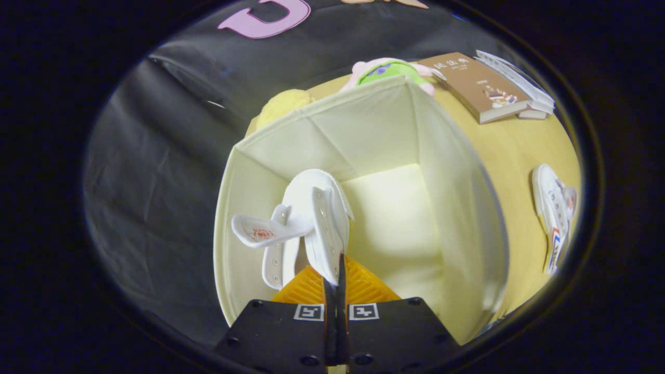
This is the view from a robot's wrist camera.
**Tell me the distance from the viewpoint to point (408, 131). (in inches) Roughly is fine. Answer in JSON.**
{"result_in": 6}

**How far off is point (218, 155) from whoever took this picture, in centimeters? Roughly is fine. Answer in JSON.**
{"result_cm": 60}

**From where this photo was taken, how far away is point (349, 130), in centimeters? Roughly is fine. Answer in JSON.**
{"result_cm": 15}

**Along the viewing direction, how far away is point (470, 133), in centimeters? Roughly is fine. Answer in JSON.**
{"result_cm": 21}

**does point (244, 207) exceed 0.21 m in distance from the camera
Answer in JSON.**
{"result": false}

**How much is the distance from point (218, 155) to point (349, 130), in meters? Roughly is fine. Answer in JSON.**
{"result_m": 0.70}

